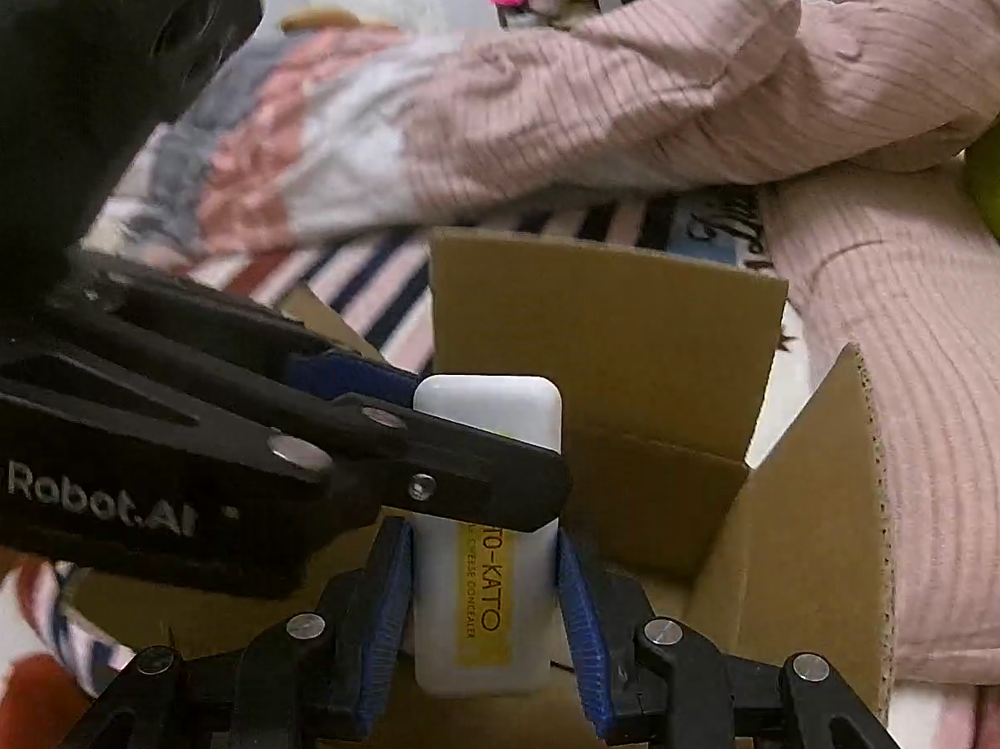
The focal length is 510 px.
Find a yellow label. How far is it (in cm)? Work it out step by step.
Position in the image: (484, 555)
Edge pixels: (459, 595), (512, 596)
Size in the image = sqrt((512 - 459)^2 + (596 - 595)^2) = 53 px
Physical size ≈ 1.2 cm
Depth = focal length * physical size / size in the image = 510 * 1.2 / 53 = 11.5 cm
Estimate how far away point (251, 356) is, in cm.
12.1
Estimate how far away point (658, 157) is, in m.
0.421
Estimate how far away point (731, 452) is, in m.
0.169
